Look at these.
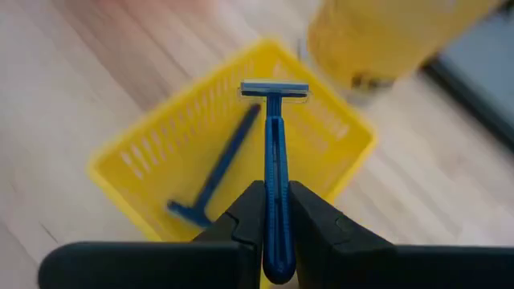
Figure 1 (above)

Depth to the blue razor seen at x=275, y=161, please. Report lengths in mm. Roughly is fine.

114

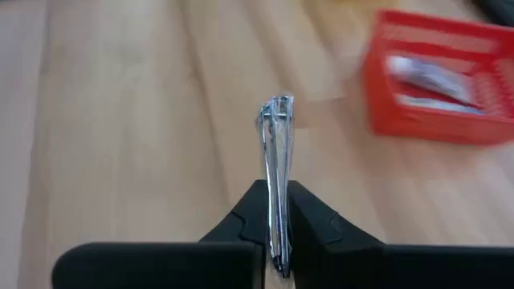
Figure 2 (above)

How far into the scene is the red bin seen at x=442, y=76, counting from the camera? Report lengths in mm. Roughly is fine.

265

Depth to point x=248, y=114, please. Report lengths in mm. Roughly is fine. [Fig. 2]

233

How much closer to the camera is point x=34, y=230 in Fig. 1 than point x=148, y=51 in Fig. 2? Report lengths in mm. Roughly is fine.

83

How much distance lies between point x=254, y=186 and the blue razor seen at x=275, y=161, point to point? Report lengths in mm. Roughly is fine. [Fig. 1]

21

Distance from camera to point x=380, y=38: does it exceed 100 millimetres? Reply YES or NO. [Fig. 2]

YES

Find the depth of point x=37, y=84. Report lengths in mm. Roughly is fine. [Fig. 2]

219

